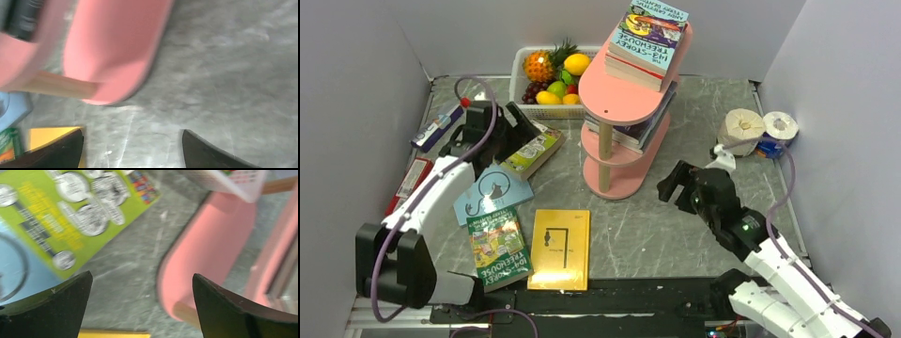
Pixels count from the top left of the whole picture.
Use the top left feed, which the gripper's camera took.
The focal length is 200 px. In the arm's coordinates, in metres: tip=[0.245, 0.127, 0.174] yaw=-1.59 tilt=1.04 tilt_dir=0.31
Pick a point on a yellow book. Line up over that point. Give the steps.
Yellow book: pixel (56, 134)
Going straight down, the gripper lands at: (191, 129)
Error right in the picture ≈ -0.266 m
Error up in the picture ≈ -0.014 m
Picture right, in the arm's axes = (cos(yaw), sin(yaw)) = (cos(-1.59), sin(-1.59)) = (-0.019, -1.000)
Picture up, in the arm's axes = (-sin(yaw), cos(yaw)) = (1.000, -0.019)
Move = error right × picture right + error up × picture up = -0.266 × (-0.019, -1.000) + (-0.014) × (1.000, -0.019) = (-0.009, 0.266) m
Target = tip + move = (0.245, 0.127) + (-0.009, 0.266) = (0.236, 0.393) m
Distance to move = √((-0.009)² + 0.266²) = 0.266 m
Lined up before moving (within 0.02 m)? 0.266 ≥ 0.02, so no
